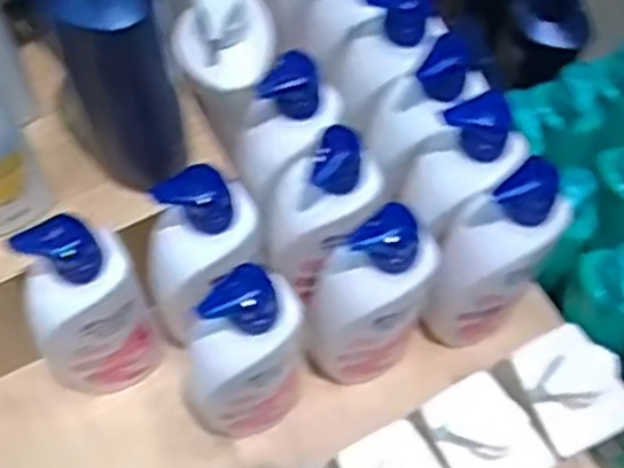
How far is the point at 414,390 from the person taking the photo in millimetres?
708

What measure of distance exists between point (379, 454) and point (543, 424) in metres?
0.12

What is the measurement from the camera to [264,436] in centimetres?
67.4

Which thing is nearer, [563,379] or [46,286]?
[46,286]

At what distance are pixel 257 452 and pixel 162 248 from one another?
7.44 inches

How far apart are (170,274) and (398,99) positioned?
20.0 centimetres

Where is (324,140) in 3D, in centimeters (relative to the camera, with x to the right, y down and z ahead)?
(0.8, -6.0, 55.7)

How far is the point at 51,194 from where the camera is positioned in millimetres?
592

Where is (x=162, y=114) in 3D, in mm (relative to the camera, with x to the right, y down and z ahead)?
(-96, -77, 559)

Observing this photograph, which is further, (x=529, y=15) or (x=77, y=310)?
(x=529, y=15)

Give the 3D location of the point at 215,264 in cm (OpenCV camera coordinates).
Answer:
(-6.6, 2.1, 58.8)

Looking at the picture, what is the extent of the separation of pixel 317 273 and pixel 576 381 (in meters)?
0.20

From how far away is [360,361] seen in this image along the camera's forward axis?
2.113 feet

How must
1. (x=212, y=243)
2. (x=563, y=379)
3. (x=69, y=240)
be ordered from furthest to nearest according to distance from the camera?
(x=563, y=379) > (x=212, y=243) > (x=69, y=240)

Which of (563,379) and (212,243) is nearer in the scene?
(212,243)

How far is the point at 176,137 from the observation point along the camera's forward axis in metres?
0.59

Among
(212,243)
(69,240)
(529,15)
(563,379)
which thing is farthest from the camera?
(529,15)

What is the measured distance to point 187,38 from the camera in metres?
0.62

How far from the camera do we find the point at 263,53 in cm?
63.2

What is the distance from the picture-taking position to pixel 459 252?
60.3 centimetres

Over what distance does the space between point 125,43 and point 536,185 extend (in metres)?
0.26

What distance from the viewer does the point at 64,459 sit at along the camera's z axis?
0.68 m
